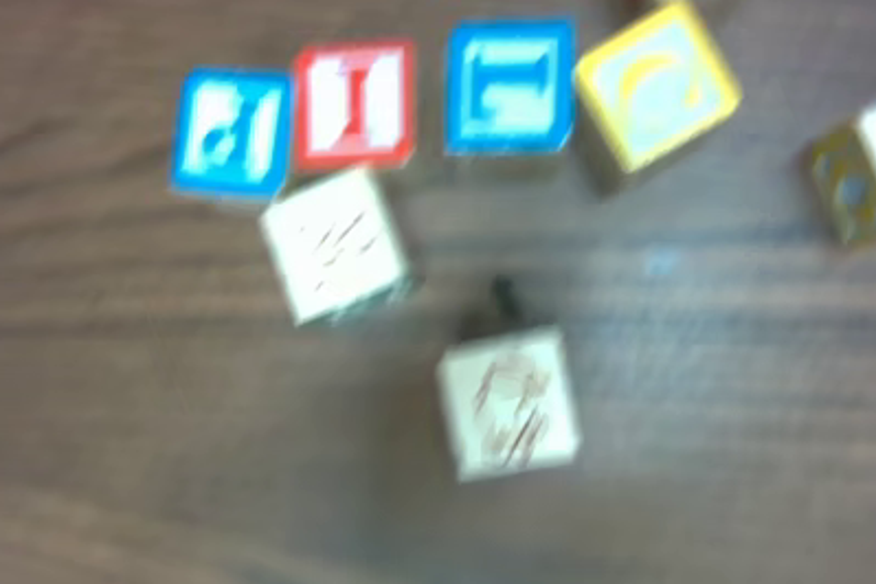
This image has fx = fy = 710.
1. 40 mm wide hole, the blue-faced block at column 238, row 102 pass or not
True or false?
True.
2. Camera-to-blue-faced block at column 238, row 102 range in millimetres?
181 mm.
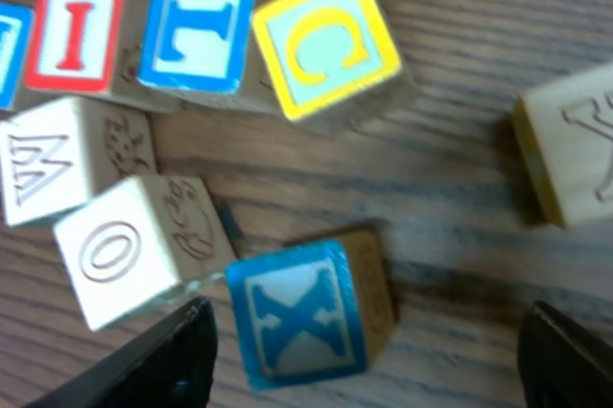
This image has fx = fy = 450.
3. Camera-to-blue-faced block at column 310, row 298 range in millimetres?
99 mm.
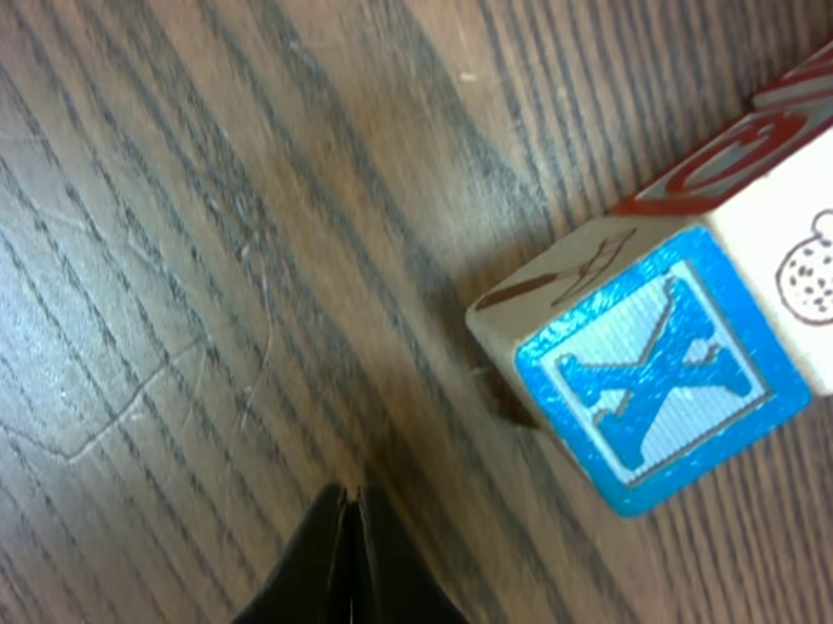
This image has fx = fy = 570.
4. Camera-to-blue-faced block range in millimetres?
73 mm.
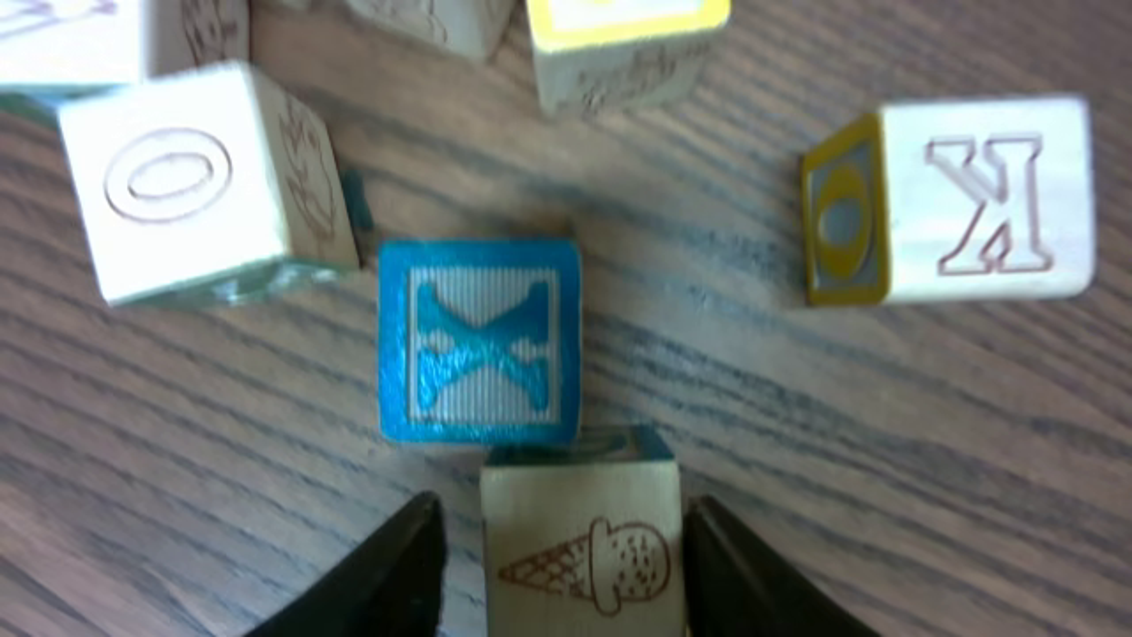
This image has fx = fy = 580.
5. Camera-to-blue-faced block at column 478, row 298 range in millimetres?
83 mm.
